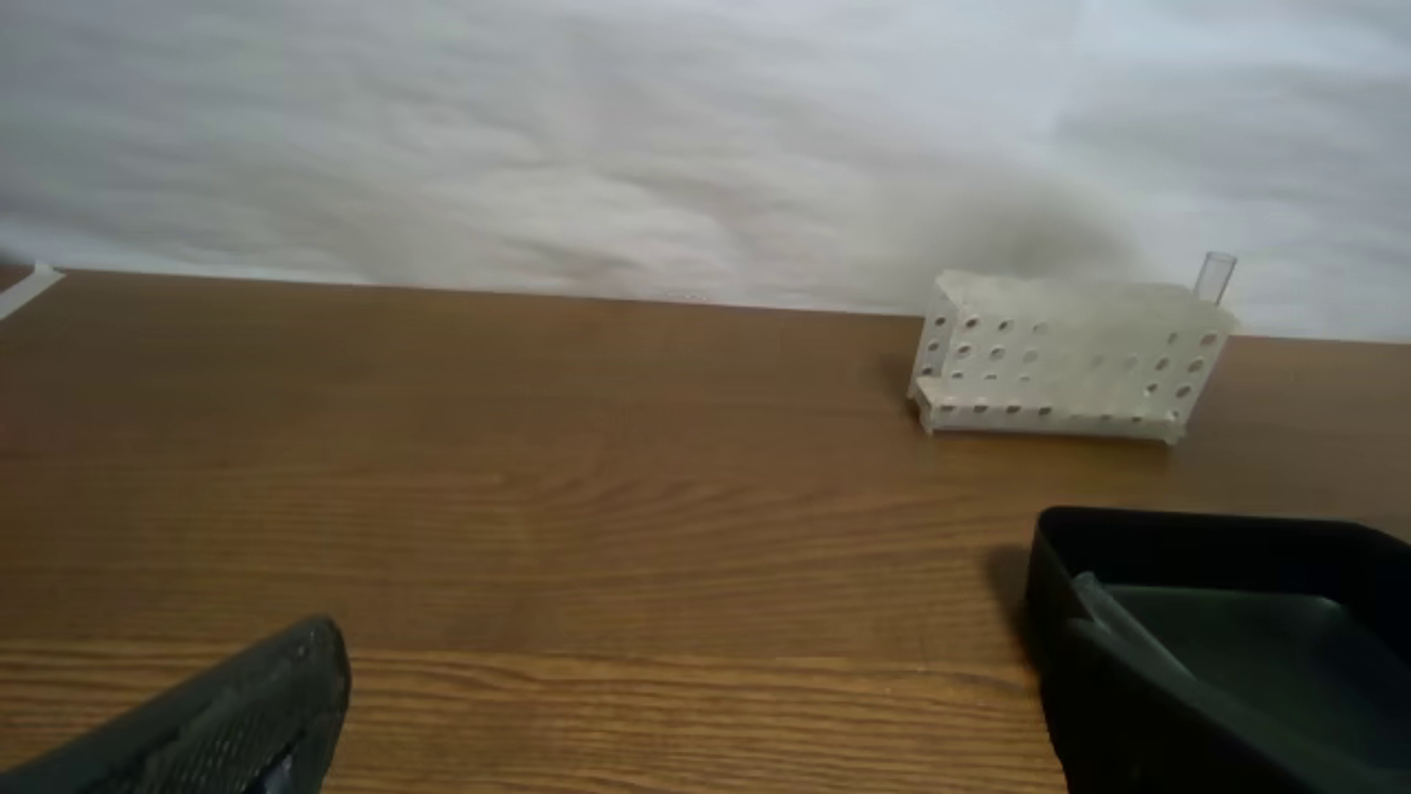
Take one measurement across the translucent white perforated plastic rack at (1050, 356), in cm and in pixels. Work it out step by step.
Real size ≈ 19.0 cm
Opposite edges: (916, 359), (1220, 348)
Size in pixels = √((1220 - 916)² + (359 - 348)²) = 304 px
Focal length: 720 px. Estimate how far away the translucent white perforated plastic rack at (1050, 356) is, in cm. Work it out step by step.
Distance = focal length · real size / size in pixels = 720 · 19.0 / 304 = 45.0 cm
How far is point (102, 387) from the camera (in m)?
0.46
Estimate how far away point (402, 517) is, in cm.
37.0
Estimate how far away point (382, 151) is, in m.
0.57
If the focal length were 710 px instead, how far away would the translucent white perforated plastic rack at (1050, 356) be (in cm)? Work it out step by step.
Distance = focal length · real size / size in pixels = 710 · 19.0 / 304 = 44.4 cm
